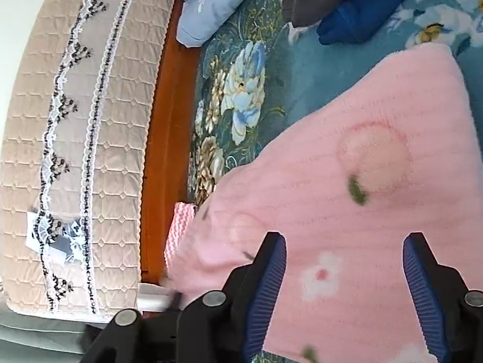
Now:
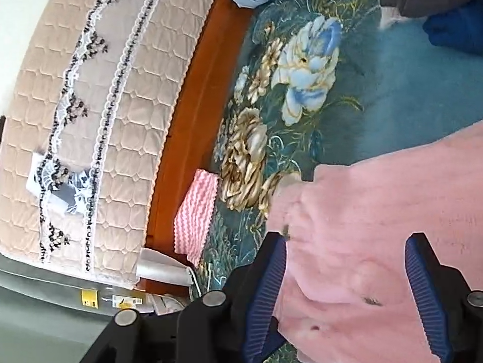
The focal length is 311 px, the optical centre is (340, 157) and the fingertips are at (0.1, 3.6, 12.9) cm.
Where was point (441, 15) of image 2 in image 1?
[328, 17]
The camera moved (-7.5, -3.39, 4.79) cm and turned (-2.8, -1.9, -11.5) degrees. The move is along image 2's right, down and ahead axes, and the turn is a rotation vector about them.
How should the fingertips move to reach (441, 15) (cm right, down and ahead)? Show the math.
In image 1: (328, 17)
Lens distortion: too large to triangulate
Depth ≈ 28.9 cm
Right of the camera ≈ 10.6 cm
Down from the camera ≈ -14.8 cm
From the fingertips = (right, down, depth) - fingertips = (10.6, -14.8, 28.9) - (0.1, 3.6, 12.9) = (10.5, -18.4, 16.0) cm
Between the fingers? no
